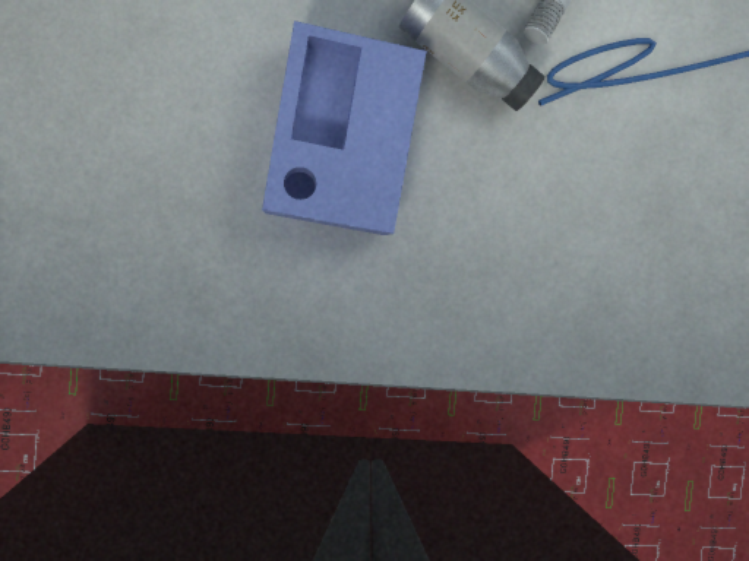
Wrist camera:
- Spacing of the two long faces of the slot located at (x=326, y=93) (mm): 34
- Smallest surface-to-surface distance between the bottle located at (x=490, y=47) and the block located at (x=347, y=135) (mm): 11
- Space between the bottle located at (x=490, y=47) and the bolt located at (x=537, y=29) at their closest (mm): 15
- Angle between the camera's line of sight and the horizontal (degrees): 82
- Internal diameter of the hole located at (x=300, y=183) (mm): 21
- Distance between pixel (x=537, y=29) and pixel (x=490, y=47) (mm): 48
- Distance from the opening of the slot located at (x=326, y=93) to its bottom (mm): 22
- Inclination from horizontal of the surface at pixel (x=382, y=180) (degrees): 0
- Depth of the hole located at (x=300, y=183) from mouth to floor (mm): 26
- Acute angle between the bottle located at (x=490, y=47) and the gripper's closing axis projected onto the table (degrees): 37
